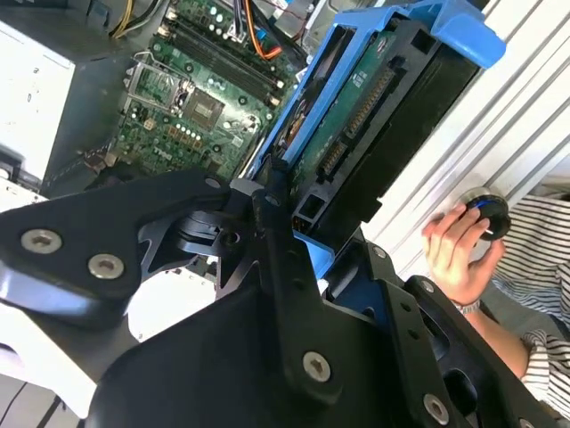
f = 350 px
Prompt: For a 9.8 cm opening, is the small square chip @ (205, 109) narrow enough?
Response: Yes

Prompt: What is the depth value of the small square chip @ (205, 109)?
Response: 45.8 cm

